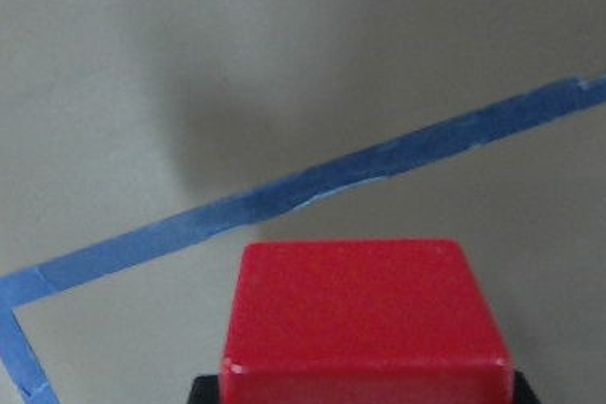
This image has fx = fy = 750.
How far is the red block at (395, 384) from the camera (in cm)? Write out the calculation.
Real size ≈ 5.2 cm
Endpoints: (221, 384), (511, 384)
Size in pixels = 511 − 221 = 290 px
Distance = focal length × real size ÷ size in pixels = 750 × 5.2 ÷ 290 = 13.4 cm
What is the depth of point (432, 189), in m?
0.219
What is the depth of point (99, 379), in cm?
23.2
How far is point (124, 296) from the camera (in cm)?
22.4
